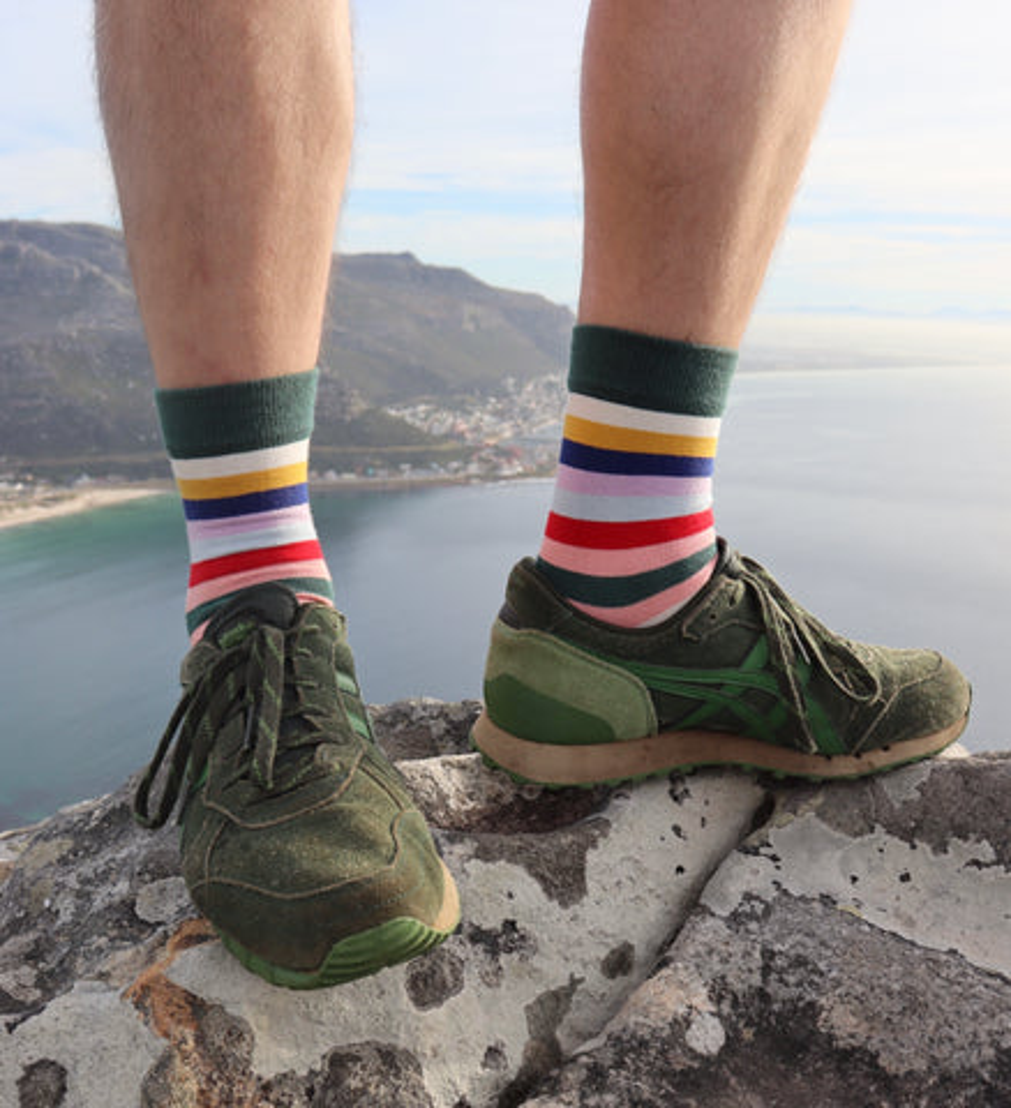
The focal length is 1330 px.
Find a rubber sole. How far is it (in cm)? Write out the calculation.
Location: (689, 758)
Edges: (485, 753), (961, 730)
Span in pixels = √((961 - 485)² + (753 - 730)²) = 477 px
Real span ≈ 28.9 cm
Depth = focal length · real span / span in pixels = 1330 · 28.9 / 477 = 80.6 cm
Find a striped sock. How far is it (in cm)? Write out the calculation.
Location: (635, 476)
Edges: (619, 624), (652, 338)
Span in pixels = √((652 - 619)² + (624 - 338)²) = 288 px
Real span ≈ 17.0 cm
Depth = focal length · real span / span in pixels = 1330 · 17.0 / 288 = 78.5 cm
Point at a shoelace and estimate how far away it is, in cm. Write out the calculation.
Location: (213, 709)
Edges: (139, 822), (289, 633)
Span in pixels = √((289 - 139)² + (822 - 633)²) = 241 px
Real span ≈ 13.3 cm
Depth = focal length · real span / span in pixels = 1330 · 13.3 / 241 = 73.4 cm
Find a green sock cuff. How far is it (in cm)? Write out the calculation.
Location: (649, 370)
Edges: (573, 356), (728, 384)
Span in pixels = √((728 - 573)² + (384 - 356)²) = 158 px
Real span ≈ 8.9 cm
Depth = focal length · real span / span in pixels = 1330 · 8.9 / 158 = 74.9 cm
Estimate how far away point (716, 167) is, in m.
0.716
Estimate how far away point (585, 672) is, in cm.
78.8
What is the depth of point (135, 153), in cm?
70.5
